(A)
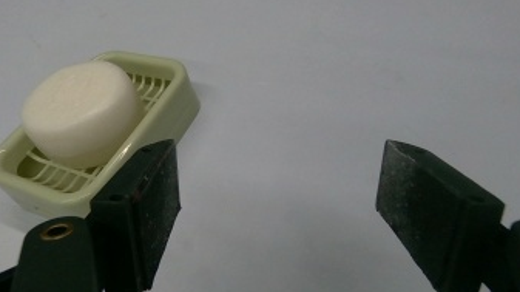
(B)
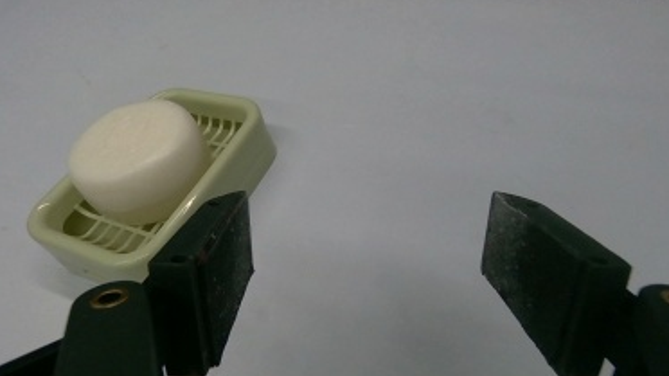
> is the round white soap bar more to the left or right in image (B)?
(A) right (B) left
(B) left
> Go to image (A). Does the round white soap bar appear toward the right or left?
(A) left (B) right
(A) left
